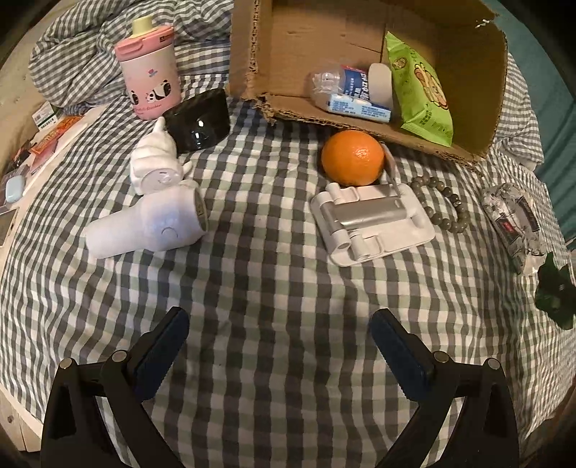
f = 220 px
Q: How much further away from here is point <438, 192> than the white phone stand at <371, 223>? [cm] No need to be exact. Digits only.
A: 4
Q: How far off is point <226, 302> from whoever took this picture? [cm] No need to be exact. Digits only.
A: 14
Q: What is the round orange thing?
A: An orange fruit
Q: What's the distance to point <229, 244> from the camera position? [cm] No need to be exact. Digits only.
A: 16
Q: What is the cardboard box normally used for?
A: It is used for storing or shipping things.
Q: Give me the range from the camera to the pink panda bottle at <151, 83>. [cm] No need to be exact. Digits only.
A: 20
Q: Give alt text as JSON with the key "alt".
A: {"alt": "Assorted small items and an open cardboard box on a black-and-white checked cloth, with two black gripper fingers in front."}
